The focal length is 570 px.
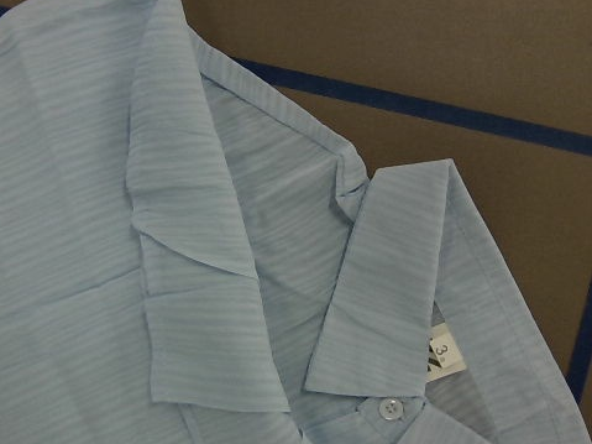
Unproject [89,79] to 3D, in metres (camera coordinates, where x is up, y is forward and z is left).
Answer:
(0.078, 0.308, 0.114)

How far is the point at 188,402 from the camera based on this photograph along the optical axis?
30.0 cm

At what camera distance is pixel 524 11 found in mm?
305

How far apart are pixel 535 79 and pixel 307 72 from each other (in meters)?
0.12

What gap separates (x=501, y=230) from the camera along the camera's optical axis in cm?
30.3

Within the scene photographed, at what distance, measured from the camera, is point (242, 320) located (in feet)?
0.98

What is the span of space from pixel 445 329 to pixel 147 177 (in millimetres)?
177

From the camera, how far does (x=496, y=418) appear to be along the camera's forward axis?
299 mm

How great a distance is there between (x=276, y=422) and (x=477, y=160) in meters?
0.17

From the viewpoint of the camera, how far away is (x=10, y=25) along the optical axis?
0.31 metres

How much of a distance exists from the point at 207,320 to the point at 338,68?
0.15m

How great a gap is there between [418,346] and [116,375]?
0.16 metres

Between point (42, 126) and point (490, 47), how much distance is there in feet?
0.80

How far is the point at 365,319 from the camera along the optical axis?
0.30m

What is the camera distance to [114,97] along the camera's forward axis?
1.010 feet

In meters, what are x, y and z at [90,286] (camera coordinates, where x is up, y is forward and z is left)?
(-0.035, 0.305, 0.112)

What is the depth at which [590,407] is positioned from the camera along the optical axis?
0.30 m

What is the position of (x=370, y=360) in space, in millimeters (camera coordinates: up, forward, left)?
(-72, 301, -38)
